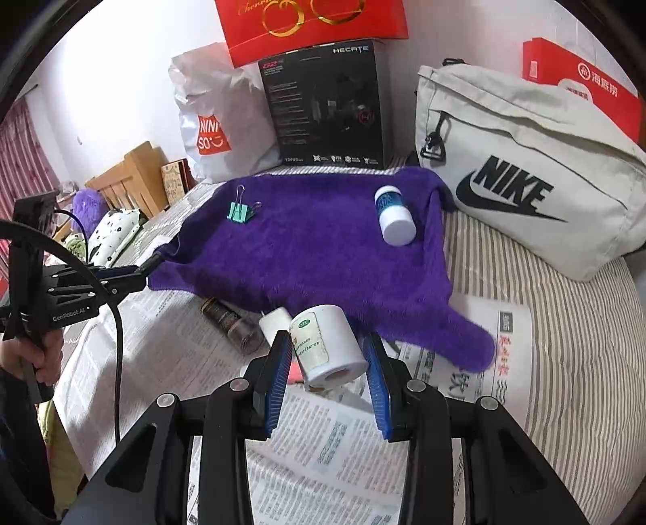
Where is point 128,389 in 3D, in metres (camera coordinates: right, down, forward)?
(-0.211, 0.121, 0.179)

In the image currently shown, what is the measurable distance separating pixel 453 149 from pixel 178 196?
2.953 feet

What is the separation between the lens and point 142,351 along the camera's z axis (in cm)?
21.4

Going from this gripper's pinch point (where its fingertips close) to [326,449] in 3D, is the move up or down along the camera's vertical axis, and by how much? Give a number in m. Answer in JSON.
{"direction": "down", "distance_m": 0.084}

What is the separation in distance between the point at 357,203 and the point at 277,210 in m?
0.116

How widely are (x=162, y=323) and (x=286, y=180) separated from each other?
0.266 m

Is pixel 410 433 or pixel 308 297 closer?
pixel 410 433

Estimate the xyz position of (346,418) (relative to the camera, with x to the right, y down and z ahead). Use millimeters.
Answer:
(13, 102, 156)

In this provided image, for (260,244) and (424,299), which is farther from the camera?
(260,244)

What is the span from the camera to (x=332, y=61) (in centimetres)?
27.8

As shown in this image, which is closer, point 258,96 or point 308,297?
point 308,297

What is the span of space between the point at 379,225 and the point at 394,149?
9.81 inches

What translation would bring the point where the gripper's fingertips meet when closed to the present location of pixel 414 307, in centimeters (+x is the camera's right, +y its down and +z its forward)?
(6.0, -1.4, 3.8)

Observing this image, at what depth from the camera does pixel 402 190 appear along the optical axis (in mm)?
299

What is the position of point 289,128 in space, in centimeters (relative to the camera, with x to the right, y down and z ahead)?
(-7.2, -27.4, 40.4)

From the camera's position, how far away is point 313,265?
259mm

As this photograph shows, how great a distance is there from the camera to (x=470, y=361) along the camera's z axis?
0.510 ft

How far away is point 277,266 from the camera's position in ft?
0.877

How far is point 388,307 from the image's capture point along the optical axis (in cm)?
17.3

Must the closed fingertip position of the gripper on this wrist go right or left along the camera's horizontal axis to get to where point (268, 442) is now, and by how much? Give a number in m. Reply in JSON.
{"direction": "left", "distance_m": 0.044}

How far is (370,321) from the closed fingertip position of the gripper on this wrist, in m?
0.065

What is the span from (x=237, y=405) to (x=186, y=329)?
0.209 m

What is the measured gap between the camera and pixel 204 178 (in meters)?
0.488

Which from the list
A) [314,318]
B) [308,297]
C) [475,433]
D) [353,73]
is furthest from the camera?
[353,73]

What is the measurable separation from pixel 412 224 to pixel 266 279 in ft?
0.495

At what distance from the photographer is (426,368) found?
170mm

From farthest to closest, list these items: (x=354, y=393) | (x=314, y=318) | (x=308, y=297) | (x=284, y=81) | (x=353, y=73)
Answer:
(x=284, y=81)
(x=353, y=73)
(x=308, y=297)
(x=354, y=393)
(x=314, y=318)
